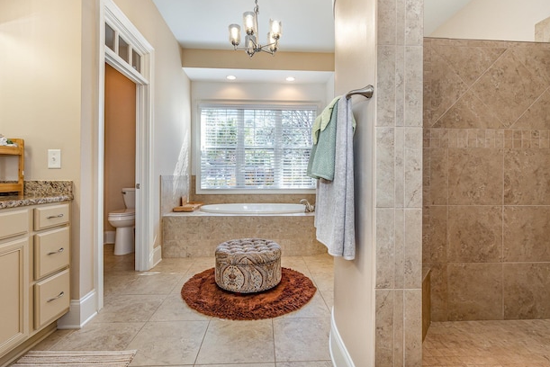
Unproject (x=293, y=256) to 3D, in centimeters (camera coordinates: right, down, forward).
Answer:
(23, 91, 321)

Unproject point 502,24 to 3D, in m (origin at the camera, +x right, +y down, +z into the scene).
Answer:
(2.03, -1.42, 2.30)

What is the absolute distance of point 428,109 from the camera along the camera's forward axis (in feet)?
5.71

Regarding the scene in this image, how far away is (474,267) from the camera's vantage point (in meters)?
1.79

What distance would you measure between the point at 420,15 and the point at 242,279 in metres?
2.01

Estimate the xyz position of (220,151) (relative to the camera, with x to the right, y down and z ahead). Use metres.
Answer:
(-0.94, -0.55, 4.44)

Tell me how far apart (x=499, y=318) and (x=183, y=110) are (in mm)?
4171

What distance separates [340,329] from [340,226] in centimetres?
66

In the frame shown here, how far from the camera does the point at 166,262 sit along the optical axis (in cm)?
302

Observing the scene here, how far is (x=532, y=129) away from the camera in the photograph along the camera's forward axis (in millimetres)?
1783

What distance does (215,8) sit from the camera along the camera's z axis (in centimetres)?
287

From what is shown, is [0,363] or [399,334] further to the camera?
[0,363]

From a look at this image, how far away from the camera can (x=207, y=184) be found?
14.5 ft

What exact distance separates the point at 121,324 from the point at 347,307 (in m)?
1.52

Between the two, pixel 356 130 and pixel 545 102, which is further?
pixel 545 102

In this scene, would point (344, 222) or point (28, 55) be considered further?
point (28, 55)

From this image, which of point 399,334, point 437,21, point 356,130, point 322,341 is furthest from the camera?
point 437,21

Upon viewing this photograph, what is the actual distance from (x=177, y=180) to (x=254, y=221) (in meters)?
1.33

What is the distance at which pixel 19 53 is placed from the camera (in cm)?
168

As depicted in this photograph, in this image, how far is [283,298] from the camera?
2.11 meters

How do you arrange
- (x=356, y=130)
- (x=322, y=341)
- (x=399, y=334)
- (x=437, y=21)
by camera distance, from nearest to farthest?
1. (x=399, y=334)
2. (x=356, y=130)
3. (x=322, y=341)
4. (x=437, y=21)

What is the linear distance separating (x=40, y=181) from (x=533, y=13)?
382 cm

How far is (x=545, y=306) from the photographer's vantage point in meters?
1.81
